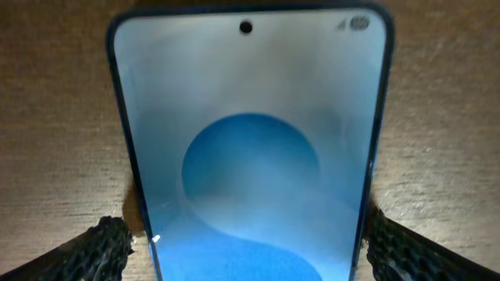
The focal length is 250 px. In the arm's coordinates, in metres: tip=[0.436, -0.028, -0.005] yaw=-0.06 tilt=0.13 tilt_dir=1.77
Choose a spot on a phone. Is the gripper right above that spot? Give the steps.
Phone: at (251, 83)
Where the gripper would land: (248, 230)
Offset right in the picture ≈ 0.001 m
Offset up in the picture ≈ 0.055 m
Picture right, in the arm's axes = (cos(yaw), sin(yaw)) = (cos(-0.06), sin(-0.06)) = (0.998, -0.060)
Picture up, in the arm's axes = (-sin(yaw), cos(yaw)) = (0.060, 0.998)
Move = offset right × picture right + offset up × picture up = 0.001 × (0.998, -0.060) + 0.055 × (0.060, 0.998) = (0.004, 0.055) m
Target = tip + move = (0.436, -0.028) + (0.004, 0.055) = (0.440, 0.027) m
Length of the move = √(0.004² + 0.055²) = 0.055 m
Lined up (within 0.02 m)? 0.055 ≥ 0.02, so no
